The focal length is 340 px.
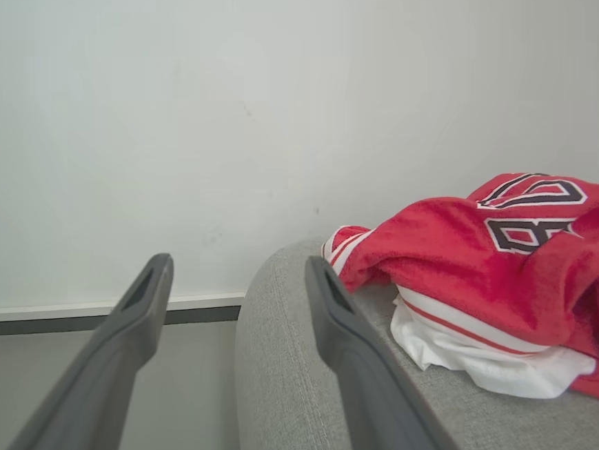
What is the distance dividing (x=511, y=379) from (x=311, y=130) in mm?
441

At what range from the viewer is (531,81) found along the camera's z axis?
1.984ft

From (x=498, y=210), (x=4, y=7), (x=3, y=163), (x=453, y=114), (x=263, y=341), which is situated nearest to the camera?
(x=498, y=210)

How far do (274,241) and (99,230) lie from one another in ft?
1.037

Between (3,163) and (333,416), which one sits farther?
(3,163)

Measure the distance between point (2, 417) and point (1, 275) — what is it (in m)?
0.246

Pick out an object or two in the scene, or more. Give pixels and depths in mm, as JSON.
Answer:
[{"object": "seat", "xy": [286, 383], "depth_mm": 246}]

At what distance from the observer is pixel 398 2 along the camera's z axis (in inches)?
19.72

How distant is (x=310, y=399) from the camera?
224 millimetres

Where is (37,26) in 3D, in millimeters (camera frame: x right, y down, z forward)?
(-341, -264, 395)

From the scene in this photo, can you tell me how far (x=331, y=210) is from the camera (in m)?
0.635

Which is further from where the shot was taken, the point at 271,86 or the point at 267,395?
the point at 271,86

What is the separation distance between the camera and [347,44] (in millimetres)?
511

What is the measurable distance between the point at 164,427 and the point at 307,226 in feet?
1.379

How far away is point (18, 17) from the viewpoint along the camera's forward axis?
385mm

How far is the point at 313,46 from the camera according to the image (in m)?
0.499

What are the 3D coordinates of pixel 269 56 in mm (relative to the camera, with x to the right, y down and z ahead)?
(-43, -241, 490)

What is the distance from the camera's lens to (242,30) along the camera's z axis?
46.6 cm
